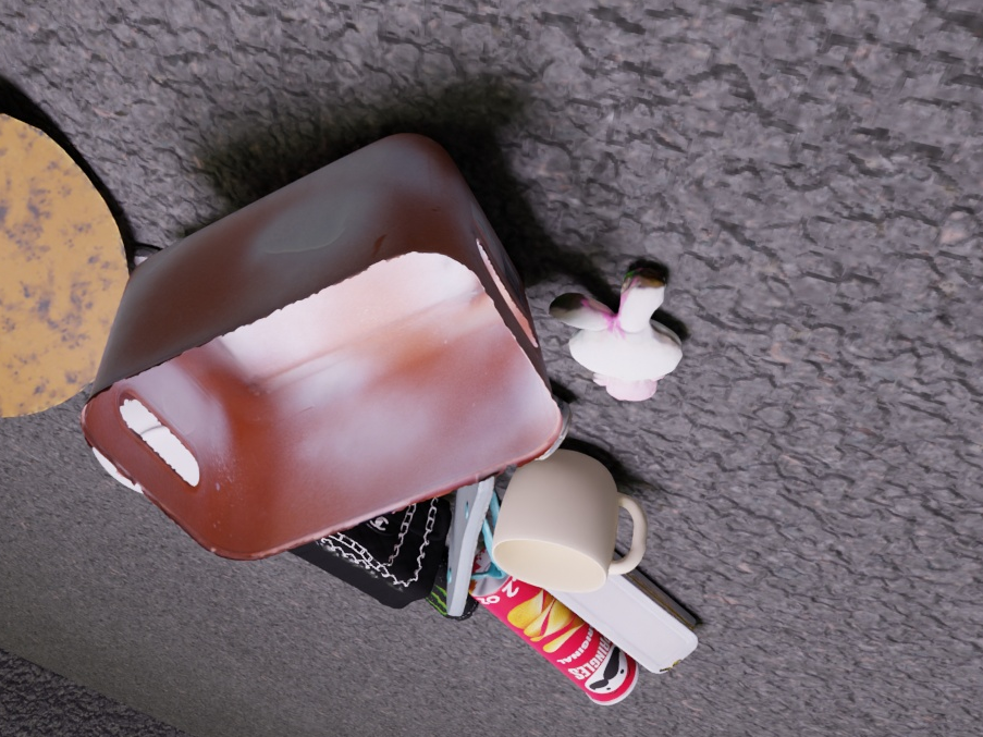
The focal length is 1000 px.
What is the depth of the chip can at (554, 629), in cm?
105.8
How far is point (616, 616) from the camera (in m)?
0.94
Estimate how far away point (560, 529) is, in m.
0.78
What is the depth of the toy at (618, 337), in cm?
68.0
